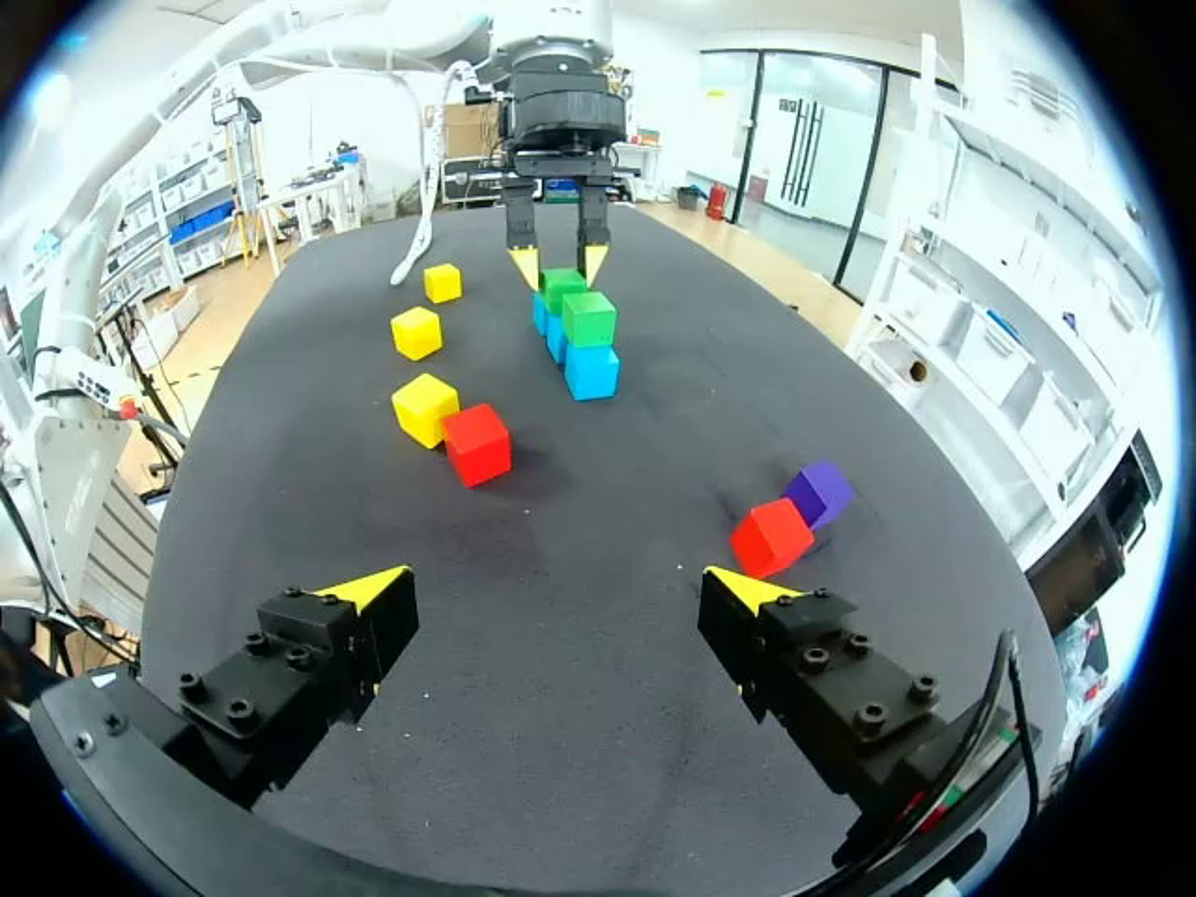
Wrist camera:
Before I do anything, I need to know how wide the red cube at (475, 434) is.
about 0.034 metres

Does the green cube at (587, 316) measure less than 0.02 metres from side to side? Answer yes or no.
no

Order the purple cube at (819, 490) and the green cube at (587, 316) by distance to the camera: which is closest?
the purple cube

